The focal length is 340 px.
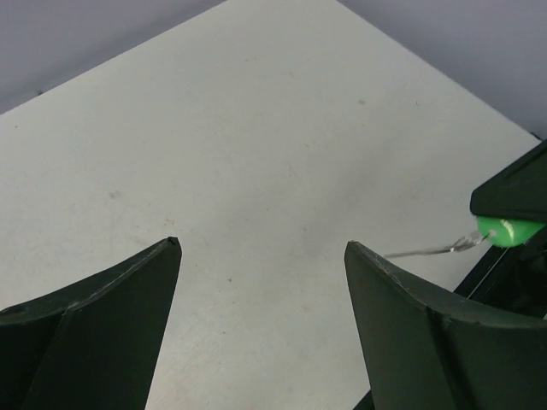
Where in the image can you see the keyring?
(504,229)

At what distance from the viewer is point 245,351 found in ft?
1.394

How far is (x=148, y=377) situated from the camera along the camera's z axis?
0.115 meters

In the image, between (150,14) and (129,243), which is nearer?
(129,243)

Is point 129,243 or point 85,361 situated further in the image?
point 129,243

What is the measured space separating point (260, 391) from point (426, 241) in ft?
1.039

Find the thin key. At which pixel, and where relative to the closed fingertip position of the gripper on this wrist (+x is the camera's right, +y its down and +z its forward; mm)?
[428,250], offset (237, 45, 346)

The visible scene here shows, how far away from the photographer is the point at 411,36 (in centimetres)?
67.0

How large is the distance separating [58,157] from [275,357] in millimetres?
454

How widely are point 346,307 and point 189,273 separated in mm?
220

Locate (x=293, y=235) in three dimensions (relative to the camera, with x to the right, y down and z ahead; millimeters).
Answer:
(32, 39, 496)

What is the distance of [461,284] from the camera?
18.71 inches

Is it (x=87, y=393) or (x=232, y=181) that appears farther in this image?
(x=232, y=181)

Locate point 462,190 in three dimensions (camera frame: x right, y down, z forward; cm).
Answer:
(31.1, -3.1, 54.3)

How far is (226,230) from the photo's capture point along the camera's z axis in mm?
495

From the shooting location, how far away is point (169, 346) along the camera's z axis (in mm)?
423

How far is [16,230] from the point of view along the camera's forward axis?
47.9 centimetres

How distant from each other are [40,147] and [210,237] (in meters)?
0.325

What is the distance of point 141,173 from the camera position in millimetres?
529
